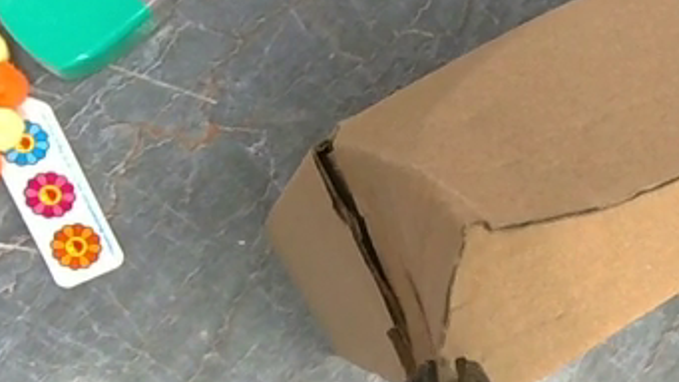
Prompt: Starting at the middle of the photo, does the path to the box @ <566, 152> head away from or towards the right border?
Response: Towards.

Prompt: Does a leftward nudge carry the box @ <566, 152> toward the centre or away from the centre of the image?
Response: Toward the centre.

